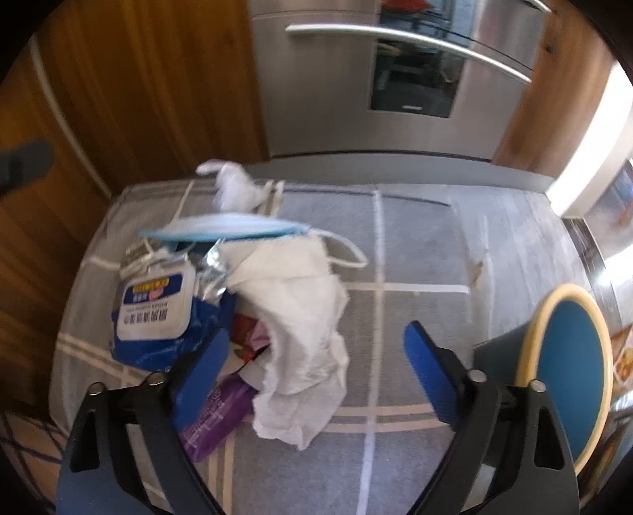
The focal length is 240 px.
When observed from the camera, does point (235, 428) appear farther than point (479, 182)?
No

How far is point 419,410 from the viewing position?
165 mm

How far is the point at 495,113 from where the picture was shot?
14.90 inches

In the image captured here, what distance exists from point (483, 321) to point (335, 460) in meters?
0.44

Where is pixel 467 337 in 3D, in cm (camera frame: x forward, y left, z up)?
(19.2, -14.3, -7.1)

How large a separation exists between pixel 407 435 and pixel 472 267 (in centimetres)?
45.8

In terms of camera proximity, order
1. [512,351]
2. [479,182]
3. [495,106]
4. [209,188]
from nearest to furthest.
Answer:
[512,351]
[209,188]
[495,106]
[479,182]

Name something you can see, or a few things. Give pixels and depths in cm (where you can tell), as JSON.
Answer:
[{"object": "rug", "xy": [415, 245], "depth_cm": 24.0}, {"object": "purple wrapper", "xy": [222, 412], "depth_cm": 14.6}, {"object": "blue face mask", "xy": [222, 229], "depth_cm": 20.3}, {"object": "blue wipes pack", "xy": [158, 317], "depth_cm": 15.5}, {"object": "white paper towel", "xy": [301, 317]}, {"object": "small white bag", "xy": [237, 186], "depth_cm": 23.1}]

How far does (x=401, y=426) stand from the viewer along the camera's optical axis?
0.16 meters

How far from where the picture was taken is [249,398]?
16.2 cm

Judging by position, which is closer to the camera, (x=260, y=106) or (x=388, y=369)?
(x=388, y=369)

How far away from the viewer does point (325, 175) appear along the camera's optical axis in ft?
1.85

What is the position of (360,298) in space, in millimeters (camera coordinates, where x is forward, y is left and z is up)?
(217, -39, -33)

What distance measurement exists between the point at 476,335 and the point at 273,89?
61.9 cm

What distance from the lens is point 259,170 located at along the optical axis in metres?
0.52

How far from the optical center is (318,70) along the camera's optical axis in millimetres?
326

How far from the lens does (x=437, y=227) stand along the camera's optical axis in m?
0.25

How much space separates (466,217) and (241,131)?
58.2 cm
